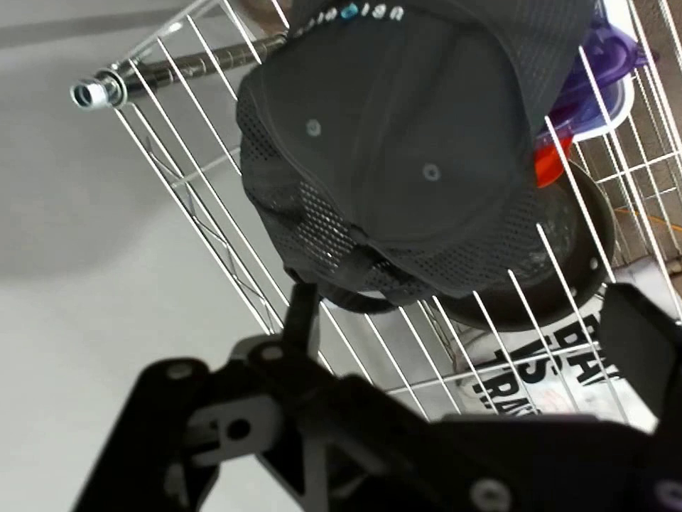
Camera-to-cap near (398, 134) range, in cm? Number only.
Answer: 24.8
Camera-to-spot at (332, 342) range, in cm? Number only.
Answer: 84.7
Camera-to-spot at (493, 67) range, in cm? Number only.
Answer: 23.2
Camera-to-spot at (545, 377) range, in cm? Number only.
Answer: 69.2
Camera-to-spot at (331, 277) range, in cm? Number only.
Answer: 34.7
